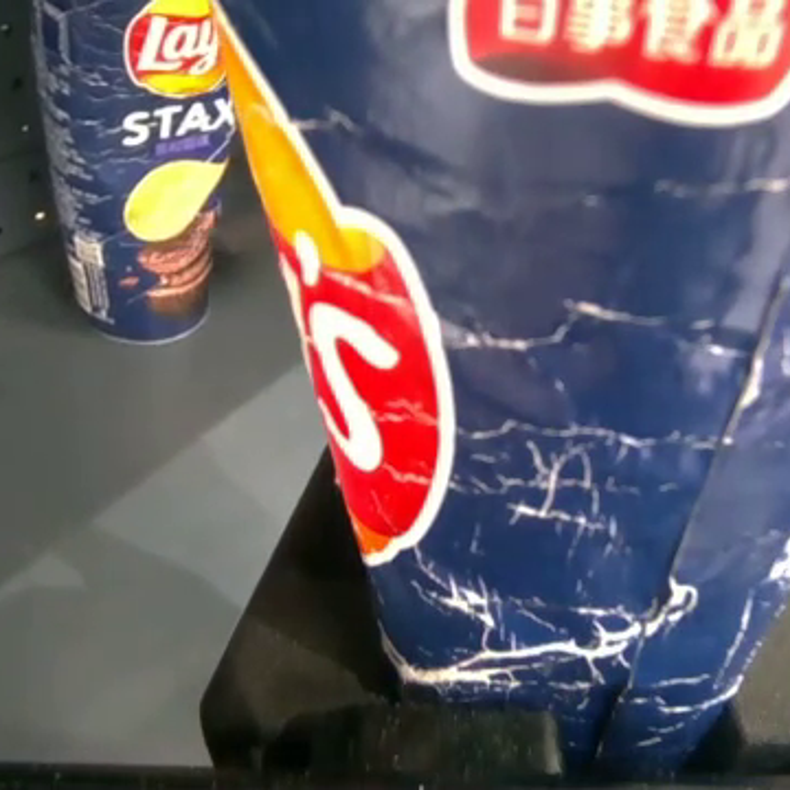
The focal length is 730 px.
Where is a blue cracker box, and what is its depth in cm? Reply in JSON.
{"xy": [134, 95], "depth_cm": 27.5}
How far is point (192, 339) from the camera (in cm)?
38.4
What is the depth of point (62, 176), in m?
0.304
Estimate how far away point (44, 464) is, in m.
0.315
